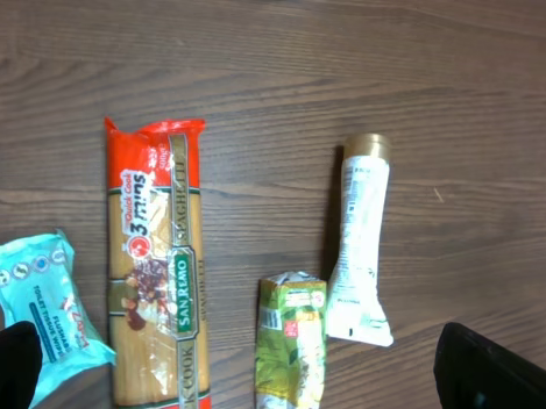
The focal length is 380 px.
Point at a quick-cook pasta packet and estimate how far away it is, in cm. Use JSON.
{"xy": [156, 260], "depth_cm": 32.1}
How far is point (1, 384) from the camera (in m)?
0.081
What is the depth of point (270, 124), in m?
0.403
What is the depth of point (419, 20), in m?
0.476
